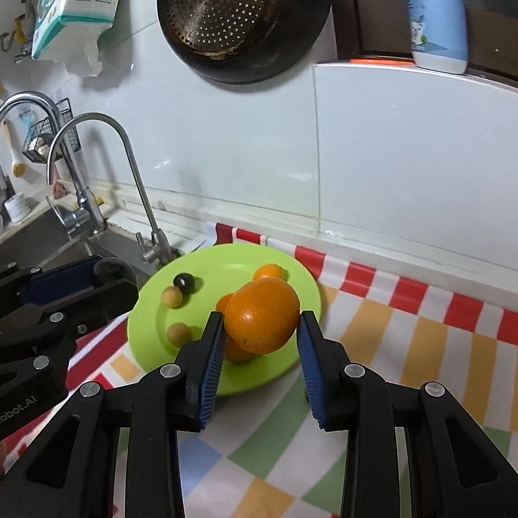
Using the dark fruit at pixel x=184, y=281 as the baseline, is the orange at pixel x=261, y=319 closer to the camera or farther from it?
Answer: closer
The orange at pixel x=261, y=319 wider than 7 cm? (Y/N)
Answer: N
From the camera's point of view, does the plate at pixel x=221, y=269 need to move closer or farther to get to the orange at pixel x=261, y=319?
Answer: closer
